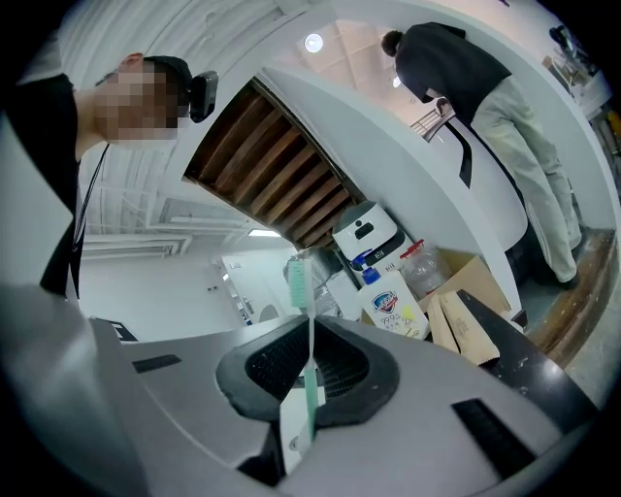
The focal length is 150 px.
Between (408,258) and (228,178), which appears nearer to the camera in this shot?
(408,258)

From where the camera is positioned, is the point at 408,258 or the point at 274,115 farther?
the point at 274,115

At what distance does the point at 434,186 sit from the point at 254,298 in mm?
2851

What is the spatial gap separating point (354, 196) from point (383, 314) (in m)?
2.08

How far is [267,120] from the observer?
124.1 centimetres

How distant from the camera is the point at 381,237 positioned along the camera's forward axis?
109.7cm

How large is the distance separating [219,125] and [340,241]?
1735 mm

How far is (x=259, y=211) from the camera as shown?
1935 millimetres

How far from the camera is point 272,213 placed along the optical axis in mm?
2062

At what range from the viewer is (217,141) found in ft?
4.02

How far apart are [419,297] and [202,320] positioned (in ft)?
8.40

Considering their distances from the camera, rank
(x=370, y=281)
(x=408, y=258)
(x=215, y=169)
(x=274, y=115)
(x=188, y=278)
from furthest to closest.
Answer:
(x=188, y=278)
(x=215, y=169)
(x=274, y=115)
(x=408, y=258)
(x=370, y=281)

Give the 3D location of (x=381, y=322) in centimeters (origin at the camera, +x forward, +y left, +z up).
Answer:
(23.9, -13.0, -14.8)

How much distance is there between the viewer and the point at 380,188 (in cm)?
111.4

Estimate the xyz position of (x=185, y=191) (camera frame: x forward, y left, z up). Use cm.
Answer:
(134.9, 148.2, 60.9)

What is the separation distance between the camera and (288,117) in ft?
4.04

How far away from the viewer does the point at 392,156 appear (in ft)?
1.89

